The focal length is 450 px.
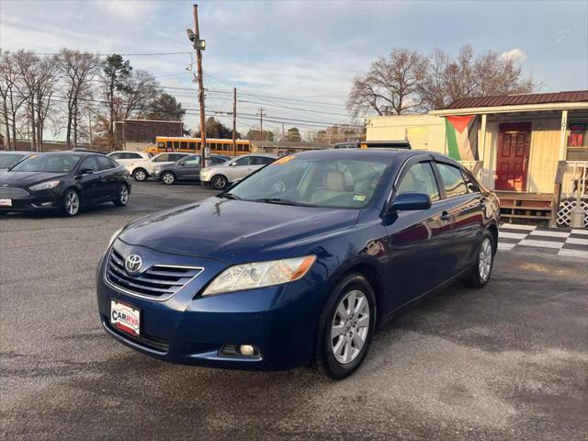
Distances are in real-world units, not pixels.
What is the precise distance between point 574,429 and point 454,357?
38.0 inches

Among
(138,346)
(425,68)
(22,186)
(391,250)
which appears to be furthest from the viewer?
(425,68)

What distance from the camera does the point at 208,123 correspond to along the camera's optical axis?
246 ft

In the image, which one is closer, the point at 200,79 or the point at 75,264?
the point at 75,264

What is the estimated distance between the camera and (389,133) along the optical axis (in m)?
18.7

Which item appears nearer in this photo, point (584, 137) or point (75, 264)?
point (75, 264)

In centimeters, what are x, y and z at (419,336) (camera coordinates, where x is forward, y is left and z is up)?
(377, -104, -96)

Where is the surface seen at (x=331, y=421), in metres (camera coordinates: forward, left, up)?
(2.51, -0.21, -1.11)

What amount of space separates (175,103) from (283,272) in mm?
78973

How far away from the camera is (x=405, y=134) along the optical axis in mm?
18094

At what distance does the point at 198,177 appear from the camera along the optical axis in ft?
72.7

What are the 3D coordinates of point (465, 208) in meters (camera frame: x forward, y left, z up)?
(4.59, -1.73, 0.13)

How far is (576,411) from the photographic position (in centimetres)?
270

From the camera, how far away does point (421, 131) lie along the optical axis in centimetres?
1788

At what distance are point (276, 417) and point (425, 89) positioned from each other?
55318 millimetres

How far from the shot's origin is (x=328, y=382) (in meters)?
2.94

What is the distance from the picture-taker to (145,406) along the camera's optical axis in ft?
8.59

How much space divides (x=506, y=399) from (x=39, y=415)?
8.98 ft

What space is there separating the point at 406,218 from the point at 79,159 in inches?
344

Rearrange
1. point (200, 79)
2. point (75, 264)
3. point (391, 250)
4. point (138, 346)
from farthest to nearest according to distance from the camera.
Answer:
point (200, 79) → point (75, 264) → point (391, 250) → point (138, 346)

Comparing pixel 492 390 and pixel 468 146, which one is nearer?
pixel 492 390

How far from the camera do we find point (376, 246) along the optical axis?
3.13 metres

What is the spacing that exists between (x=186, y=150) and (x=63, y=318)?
1595 inches
